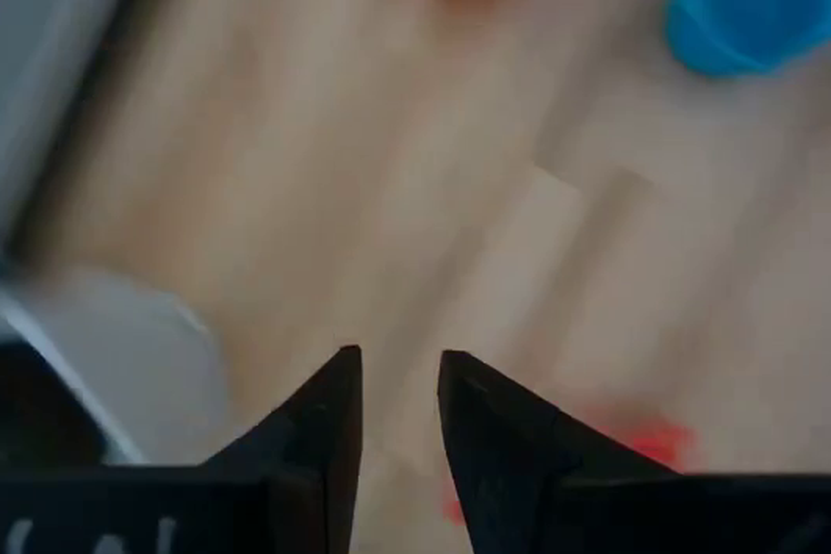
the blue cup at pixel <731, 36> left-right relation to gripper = right
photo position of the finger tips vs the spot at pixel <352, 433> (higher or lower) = higher
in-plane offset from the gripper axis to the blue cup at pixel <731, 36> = 7.8 in to the right, 3.6 in up
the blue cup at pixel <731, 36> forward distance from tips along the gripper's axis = 8.5 in
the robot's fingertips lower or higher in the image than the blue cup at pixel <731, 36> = lower
